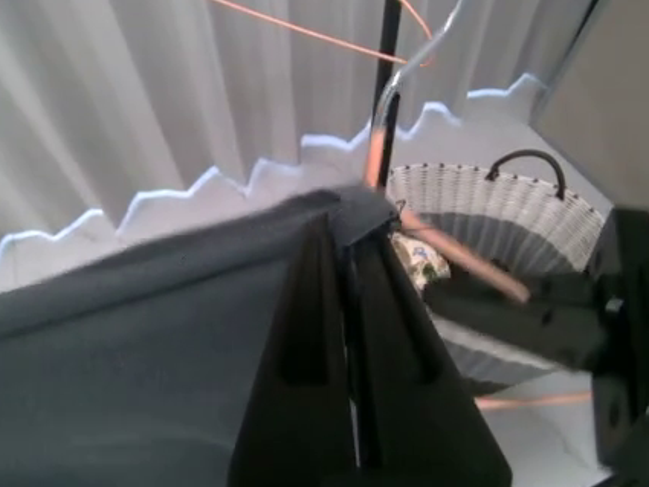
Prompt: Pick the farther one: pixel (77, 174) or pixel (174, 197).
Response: Pixel (174, 197)

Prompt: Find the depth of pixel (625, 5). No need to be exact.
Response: 1.4 m

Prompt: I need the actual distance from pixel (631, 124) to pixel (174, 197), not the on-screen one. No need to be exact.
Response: 1.4 m

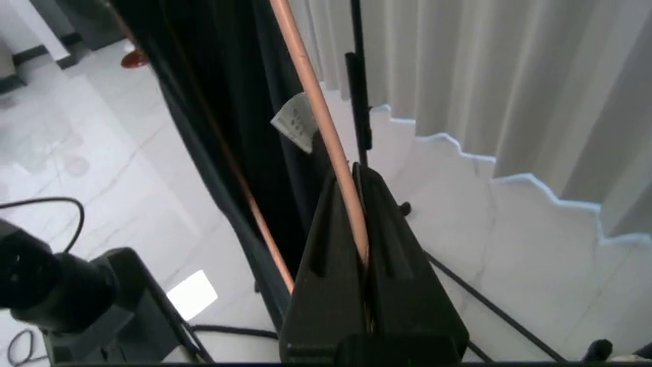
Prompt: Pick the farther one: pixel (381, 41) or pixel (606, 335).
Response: Pixel (381, 41)

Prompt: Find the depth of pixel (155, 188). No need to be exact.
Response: 1.7 m

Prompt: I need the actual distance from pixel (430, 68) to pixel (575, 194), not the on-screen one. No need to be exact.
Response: 0.7 m

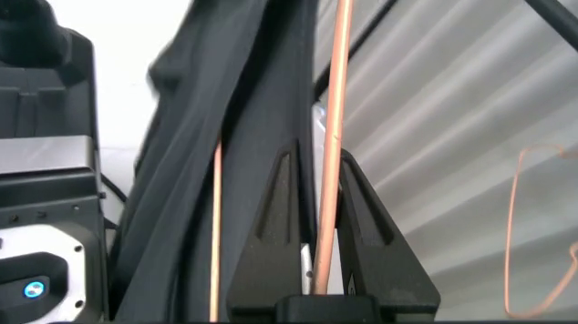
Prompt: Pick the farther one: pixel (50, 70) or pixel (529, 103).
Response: Pixel (529, 103)

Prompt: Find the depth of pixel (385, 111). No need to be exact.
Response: 1.5 m

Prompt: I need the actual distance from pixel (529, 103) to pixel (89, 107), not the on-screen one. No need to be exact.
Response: 1.2 m

